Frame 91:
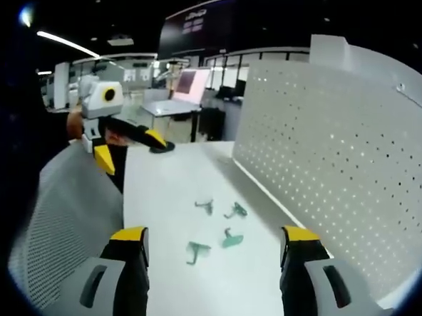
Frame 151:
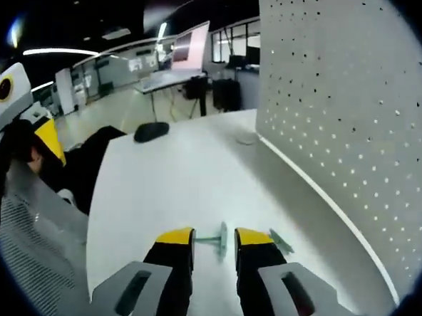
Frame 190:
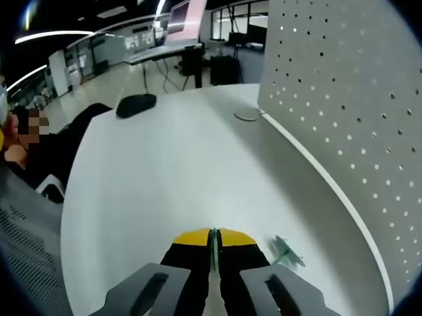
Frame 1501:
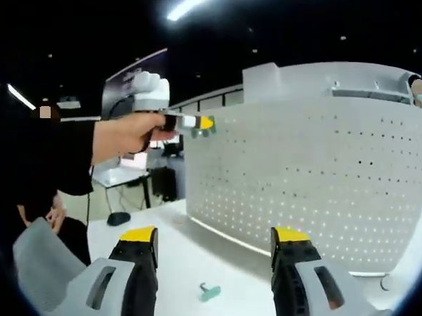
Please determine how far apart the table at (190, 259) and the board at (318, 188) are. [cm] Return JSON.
{"answer_cm": 33.0}
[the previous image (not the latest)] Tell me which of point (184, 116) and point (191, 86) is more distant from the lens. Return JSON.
{"answer": "point (191, 86)"}
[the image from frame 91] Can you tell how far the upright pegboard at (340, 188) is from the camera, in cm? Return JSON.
{"answer_cm": 21.3}
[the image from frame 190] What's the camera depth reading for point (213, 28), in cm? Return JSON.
{"answer_cm": 359.0}
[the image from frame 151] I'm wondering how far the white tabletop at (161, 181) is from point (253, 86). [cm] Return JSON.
{"answer_cm": 219.5}
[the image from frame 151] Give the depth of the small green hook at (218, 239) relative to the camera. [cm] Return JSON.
{"answer_cm": 16.6}
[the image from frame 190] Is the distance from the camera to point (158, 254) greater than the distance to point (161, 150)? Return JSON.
{"answer": false}
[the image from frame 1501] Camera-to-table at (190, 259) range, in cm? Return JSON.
{"answer_cm": 31.1}
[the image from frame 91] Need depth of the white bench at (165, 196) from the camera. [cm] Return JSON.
{"answer_cm": 35.6}
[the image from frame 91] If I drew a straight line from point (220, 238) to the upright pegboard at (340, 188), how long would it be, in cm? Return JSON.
{"answer_cm": 26.3}
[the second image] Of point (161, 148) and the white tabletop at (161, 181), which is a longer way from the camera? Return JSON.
{"answer": "point (161, 148)"}
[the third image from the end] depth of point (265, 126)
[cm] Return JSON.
{"answer_cm": 31.0}
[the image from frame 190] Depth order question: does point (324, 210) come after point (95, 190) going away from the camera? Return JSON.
{"answer": false}
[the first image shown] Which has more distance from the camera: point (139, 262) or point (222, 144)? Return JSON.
{"answer": "point (222, 144)"}
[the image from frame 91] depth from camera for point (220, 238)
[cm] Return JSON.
{"answer_cm": 27.2}
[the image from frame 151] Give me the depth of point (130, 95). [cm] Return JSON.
{"answer_cm": 389.1}
